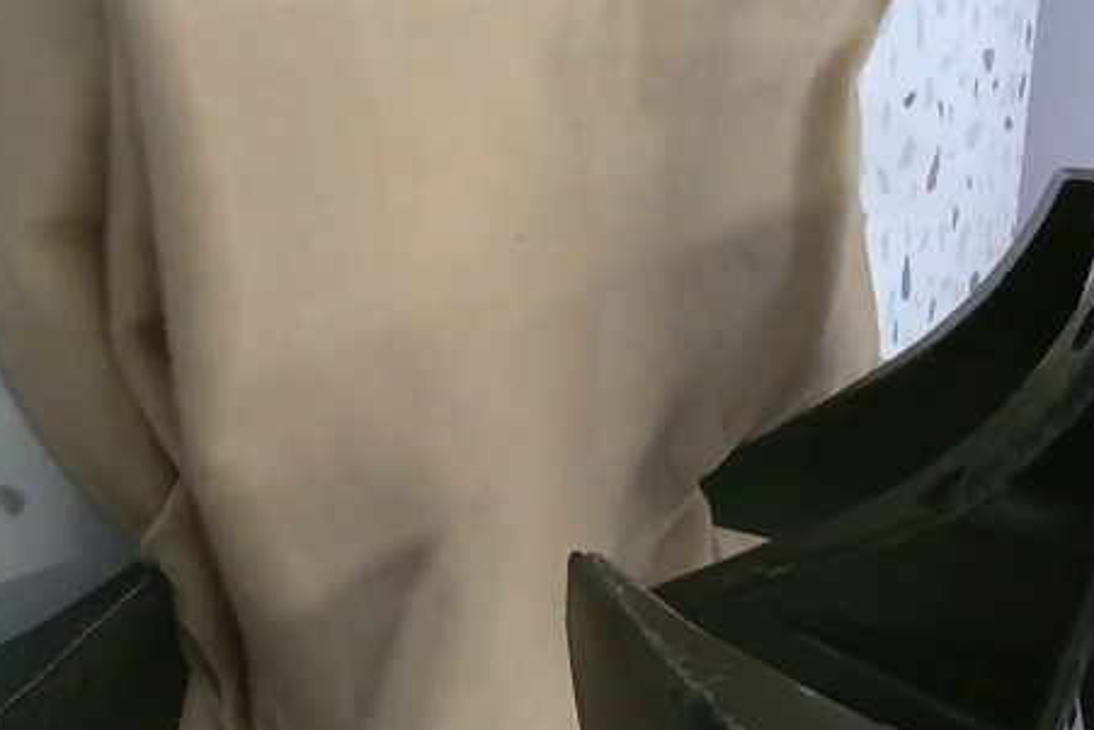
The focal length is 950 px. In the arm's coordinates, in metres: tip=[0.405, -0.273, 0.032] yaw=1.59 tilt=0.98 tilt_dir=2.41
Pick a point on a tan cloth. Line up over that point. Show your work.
Tan cloth: pixel (435, 190)
Where the gripper would land: (373, 570)
Gap right in the image ≈ 0.014 m
Gap up in the image ≈ 0.059 m
Image right, in the arm's axes = (cos(yaw), sin(yaw)) = (cos(1.59), sin(1.59)) = (-0.019, 1.000)
Image up, in the arm's axes = (-sin(yaw), cos(yaw)) = (-1.000, -0.019)
Move = gap right × image right + gap up × image up = 0.014 × (-0.019, 1.000) + 0.059 × (-1.000, -0.019) = (-0.059, 0.013) m
New position = tip + move = (0.405, -0.273) + (-0.059, 0.013) = (0.346, -0.260) m
Distance to move = √((-0.059)² + 0.013²) = 0.060 m
Lined up to begin with (within 0.02 m)? 0.060 ≥ 0.02, so no
